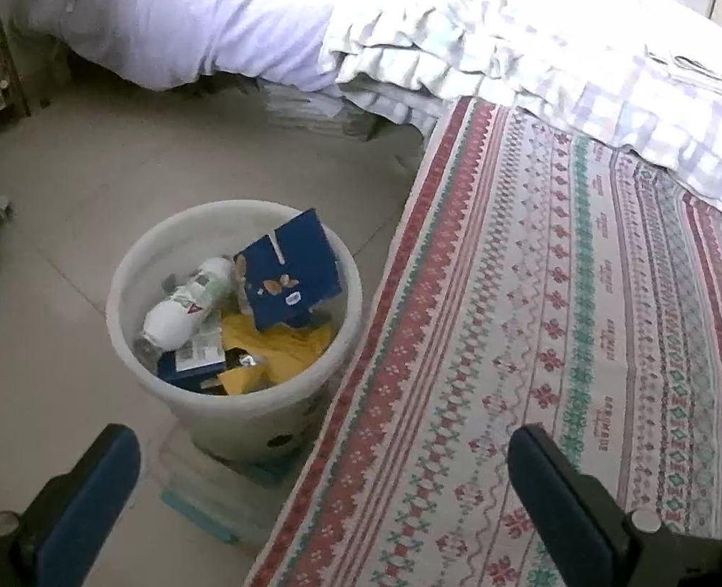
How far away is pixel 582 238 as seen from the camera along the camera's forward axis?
354 mm

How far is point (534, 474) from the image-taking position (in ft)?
0.297

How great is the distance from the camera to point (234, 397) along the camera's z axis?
0.248 meters

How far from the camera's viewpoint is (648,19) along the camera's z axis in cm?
39.2

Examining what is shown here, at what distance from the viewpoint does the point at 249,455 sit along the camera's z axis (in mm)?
372

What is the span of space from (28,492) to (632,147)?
0.859 m

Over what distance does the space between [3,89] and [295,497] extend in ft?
5.209

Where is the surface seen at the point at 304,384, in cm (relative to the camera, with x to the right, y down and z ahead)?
(-3.4, 5.4, 26.0)

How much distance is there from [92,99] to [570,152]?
1.383 metres

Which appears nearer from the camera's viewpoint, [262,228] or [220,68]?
[262,228]

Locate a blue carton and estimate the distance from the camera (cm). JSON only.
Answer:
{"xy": [295, 272], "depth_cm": 32.9}

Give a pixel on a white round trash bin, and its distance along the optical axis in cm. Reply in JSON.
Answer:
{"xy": [141, 279], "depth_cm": 31.5}

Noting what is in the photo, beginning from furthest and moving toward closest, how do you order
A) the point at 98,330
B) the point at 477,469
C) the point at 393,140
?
the point at 393,140
the point at 98,330
the point at 477,469

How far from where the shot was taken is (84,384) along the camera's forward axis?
21.38 inches

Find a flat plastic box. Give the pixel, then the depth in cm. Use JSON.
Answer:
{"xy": [212, 501], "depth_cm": 36.1}

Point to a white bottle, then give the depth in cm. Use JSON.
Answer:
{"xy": [187, 311], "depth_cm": 31.8}

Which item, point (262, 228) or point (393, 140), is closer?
point (262, 228)

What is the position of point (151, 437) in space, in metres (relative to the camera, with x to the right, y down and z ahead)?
(-0.272, 0.189, 0.508)

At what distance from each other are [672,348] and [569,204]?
0.168 m

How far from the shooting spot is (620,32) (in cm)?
39.5

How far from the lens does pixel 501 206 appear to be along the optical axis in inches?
14.47
